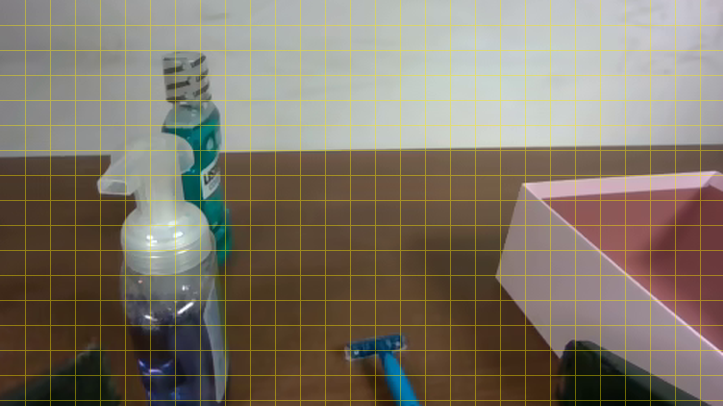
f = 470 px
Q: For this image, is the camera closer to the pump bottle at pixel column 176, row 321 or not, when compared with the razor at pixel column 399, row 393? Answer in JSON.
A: {"estimate": true}
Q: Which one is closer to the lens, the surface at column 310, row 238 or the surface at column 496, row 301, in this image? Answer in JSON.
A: {"estimate": "surface at column 496, row 301"}
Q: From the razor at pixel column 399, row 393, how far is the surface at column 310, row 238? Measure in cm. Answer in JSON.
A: {"estimate_cm": 19.5}
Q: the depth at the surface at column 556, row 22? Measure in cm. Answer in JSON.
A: {"estimate_cm": 61.4}
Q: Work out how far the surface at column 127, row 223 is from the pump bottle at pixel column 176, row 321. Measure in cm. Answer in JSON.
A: {"estimate_cm": 5.1}
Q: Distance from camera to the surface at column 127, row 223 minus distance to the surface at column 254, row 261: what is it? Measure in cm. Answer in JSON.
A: {"estimate_cm": -19.9}
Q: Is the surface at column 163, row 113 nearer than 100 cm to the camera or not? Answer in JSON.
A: {"estimate": true}
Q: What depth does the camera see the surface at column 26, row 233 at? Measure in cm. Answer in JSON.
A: {"estimate_cm": 41.6}
